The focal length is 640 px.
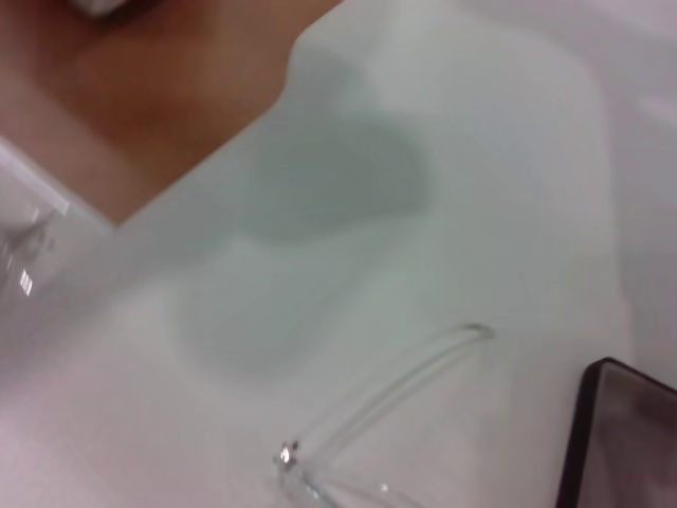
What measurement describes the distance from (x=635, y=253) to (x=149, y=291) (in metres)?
0.294

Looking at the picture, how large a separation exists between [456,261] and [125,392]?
190 mm

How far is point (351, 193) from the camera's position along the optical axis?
371mm

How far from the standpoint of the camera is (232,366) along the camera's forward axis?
31.3cm

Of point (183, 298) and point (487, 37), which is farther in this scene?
point (487, 37)

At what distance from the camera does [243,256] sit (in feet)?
1.104

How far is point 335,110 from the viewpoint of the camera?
387 millimetres

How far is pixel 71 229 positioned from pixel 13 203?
0.029m

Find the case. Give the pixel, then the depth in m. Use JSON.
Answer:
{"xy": [626, 434], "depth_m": 0.345}

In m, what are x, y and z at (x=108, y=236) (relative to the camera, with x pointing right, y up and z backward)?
(-0.117, 0.010, -0.318)

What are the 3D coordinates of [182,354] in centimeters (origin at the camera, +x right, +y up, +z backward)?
(-7.8, -4.7, -30.8)

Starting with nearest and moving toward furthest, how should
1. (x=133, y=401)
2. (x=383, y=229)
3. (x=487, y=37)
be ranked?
(x=133, y=401) → (x=383, y=229) → (x=487, y=37)

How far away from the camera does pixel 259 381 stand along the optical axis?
31.5cm

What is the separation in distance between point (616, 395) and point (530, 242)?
0.098 metres

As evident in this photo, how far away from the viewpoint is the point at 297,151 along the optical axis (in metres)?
0.369

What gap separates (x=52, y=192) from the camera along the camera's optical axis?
31.7 centimetres

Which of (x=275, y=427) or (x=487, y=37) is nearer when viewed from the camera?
(x=275, y=427)

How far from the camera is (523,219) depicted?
39.4 cm
